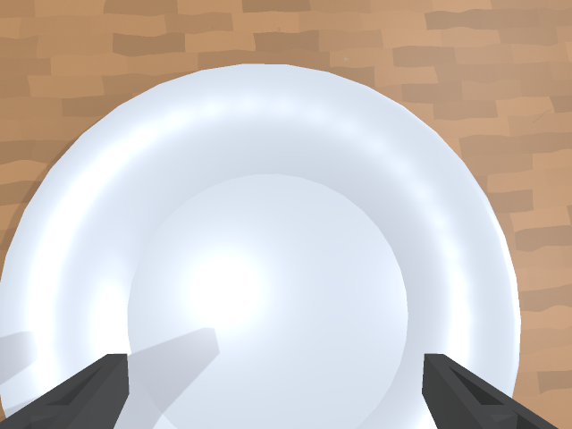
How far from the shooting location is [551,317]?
0.214 metres

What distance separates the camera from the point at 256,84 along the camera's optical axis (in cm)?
19.4

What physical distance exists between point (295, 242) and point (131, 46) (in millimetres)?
104

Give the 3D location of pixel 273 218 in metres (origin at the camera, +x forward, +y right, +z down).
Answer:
(0.199, -0.005, 0.002)

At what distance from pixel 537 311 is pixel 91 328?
0.179m

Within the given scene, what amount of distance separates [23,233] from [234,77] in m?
0.094

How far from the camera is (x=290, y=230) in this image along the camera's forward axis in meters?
0.199

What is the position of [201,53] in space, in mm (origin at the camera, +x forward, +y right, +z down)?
(208, -35, -67)

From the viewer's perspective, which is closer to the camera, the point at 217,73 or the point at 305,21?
the point at 217,73

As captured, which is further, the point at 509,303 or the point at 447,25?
the point at 447,25

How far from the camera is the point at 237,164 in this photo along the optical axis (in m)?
0.197

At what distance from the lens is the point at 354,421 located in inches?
7.55

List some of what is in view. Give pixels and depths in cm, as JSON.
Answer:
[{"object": "plate", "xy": [259, 259], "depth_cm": 19.5}]

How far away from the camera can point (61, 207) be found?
0.585 feet

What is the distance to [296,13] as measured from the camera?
21.7 cm

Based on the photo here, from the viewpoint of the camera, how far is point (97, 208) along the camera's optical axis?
7.18 inches

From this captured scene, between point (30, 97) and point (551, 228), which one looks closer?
point (30, 97)

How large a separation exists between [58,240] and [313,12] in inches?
5.49
